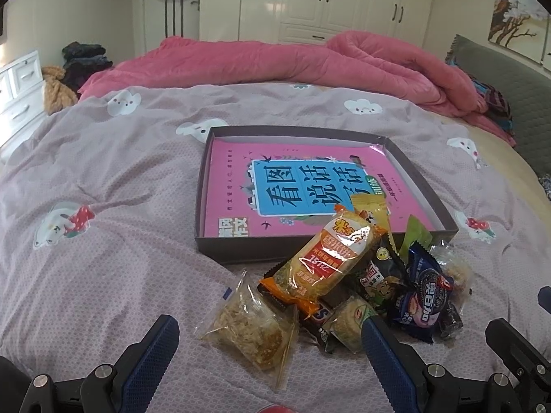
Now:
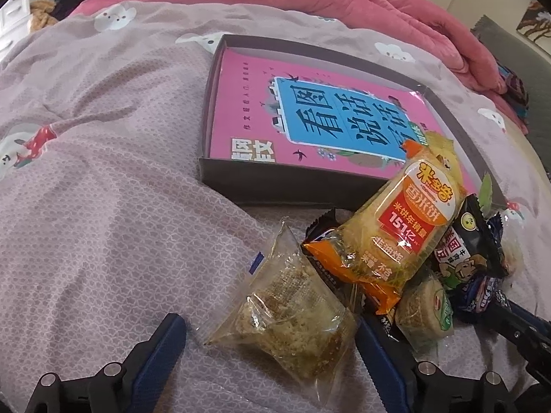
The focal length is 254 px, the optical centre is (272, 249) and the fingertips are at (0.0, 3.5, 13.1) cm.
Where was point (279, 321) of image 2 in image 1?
[237, 322]
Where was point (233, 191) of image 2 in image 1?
[219, 255]
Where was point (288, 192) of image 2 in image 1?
[254, 253]
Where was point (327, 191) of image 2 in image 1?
[279, 248]
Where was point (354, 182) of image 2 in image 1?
[302, 240]
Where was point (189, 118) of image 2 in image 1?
[190, 204]
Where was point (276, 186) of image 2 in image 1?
[244, 250]
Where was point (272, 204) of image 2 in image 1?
[245, 262]
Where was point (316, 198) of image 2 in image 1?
[275, 254]
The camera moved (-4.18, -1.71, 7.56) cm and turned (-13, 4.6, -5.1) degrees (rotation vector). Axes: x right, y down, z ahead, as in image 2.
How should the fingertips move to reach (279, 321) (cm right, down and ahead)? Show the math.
Match in image 1: (237, 322)
Lens distortion: small
Corrected for the turn = (237, 322) rotated by (13, -4.6, 5.1) degrees = (214, 259)
Disparity in x = 214 - 279 = -65 px
Pixels from centre = 214 - 272 = -58 px
Depth = (focal length * move right - pixels from centre * move ahead) / disparity = (254 * (-4.18) - (-58) * 7.56) / (-65) = (-1061.72 - (-438.48)) / (-65) = -623.24 / (-65) = 9.6 cm
Right of the camera = (x - centre x) * depth / focal length = (279 - 272) * 9.6 / 254 = 0.3 cm
Down from the camera = (y - centre y) * depth / focal length = (321 - 249) * 9.6 / 254 = 2.7 cm
Offset = (right, down, depth) - fingertips = (0.3, 2.7, 9.6) - (0.0, 3.5, 13.1) = (0.3, -0.8, -3.5) cm
Is that point where the fingertips would close? maybe
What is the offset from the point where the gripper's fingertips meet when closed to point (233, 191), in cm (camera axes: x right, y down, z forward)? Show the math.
Match in image 1: (219, 255)
Lens distortion: small
Corrected for the turn = (219, 255) rotated by (13, -4.6, 5.1) degrees = (198, 190)
Disparity in x = 198 - 233 = -35 px
Pixels from centre = 198 - 272 = -74 px
Depth = (focal length * move right - pixels from centre * move ahead) / disparity = (254 * (-4.18) - (-74) * 7.56) / (-35) = (-1061.72 - (-559.44)) / (-35) = -502.28 / (-35) = 14.4 cm
Right of the camera = (x - centre x) * depth / focal length = (233 - 272) * 14.4 / 254 = -2.2 cm
Down from the camera = (y - centre y) * depth / focal length = (191 - 249) * 14.4 / 254 = -3.3 cm
Offset = (right, down, depth) - fingertips = (-2.2, -3.3, 14.4) - (0.0, 3.5, 13.1) = (-2.2, -6.8, 1.3) cm
Is that point where the fingertips would close? no
